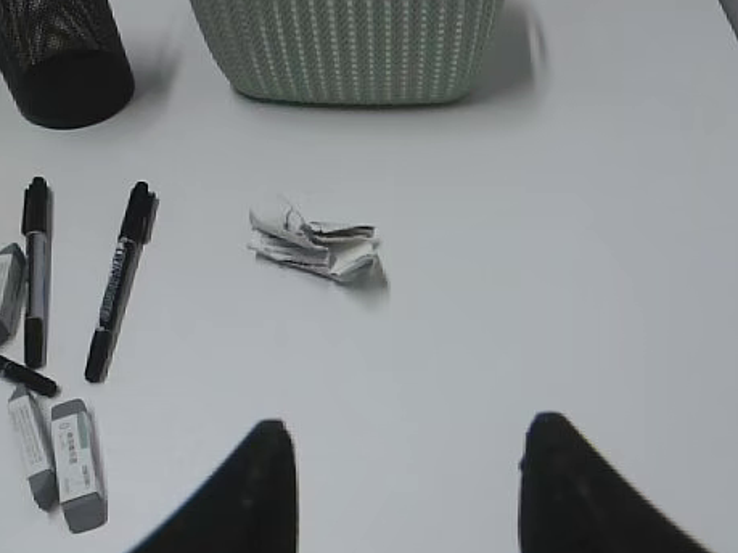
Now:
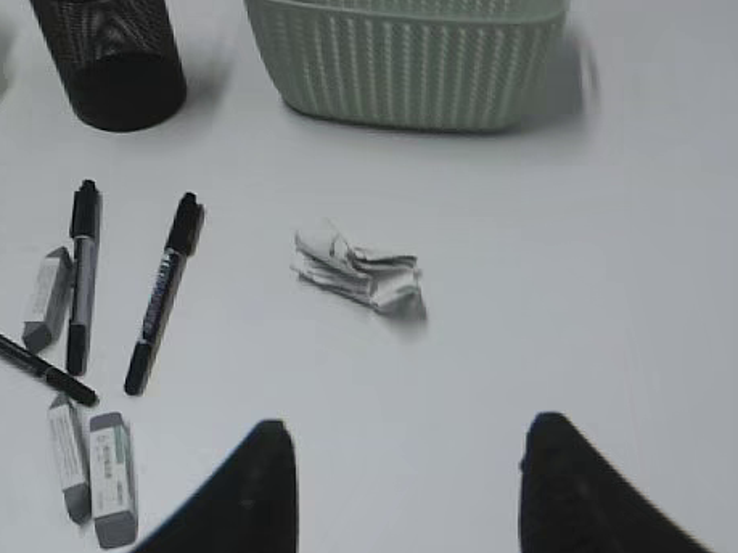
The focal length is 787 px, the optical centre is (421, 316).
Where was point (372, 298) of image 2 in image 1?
[331, 269]
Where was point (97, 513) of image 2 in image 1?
[64, 498]
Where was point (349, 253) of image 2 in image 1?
[304, 226]
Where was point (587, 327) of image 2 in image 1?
[547, 284]
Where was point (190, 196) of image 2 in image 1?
[142, 185]
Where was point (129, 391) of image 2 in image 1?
[90, 378]
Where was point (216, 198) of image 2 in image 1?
[169, 186]
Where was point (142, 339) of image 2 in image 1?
[100, 327]
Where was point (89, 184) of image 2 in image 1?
[38, 181]
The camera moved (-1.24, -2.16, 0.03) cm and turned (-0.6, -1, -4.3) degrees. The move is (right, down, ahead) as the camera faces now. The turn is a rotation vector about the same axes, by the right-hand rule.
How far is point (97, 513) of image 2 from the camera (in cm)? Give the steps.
In image 1: (64, 498)
Lens distortion: small
With the camera's turn undone = (64, 498) rotated by (0.6, 1, 4.3) degrees = (69, 461)
Parallax in y = 461 - 513 = -52 px
Pixels from centre = 461 - 316 = 145 px
Depth = (focal length × move down - pixels from centre × move ahead) / parallax = (787 × (-2.16) - 145 × 0.03) / (-52) = (-1699.92 - 4.35) / (-52) = -1704.27 / (-52) = 32.8 cm
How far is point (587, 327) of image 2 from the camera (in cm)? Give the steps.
In image 1: (547, 284)
Lens distortion: small
With the camera's turn undone = (547, 284) rotated by (0.6, 1, 4.3) degrees = (564, 286)
Parallax in y = 286 - 327 = -41 px
Pixels from centre = 286 - 316 = -30 px
Depth = (focal length × move down - pixels from centre × move ahead) / parallax = (787 × (-2.16) - (-30) × 0.03) / (-41) = (-1699.92 - (-0.9)) / (-41) = -1699.02 / (-41) = 41.4 cm
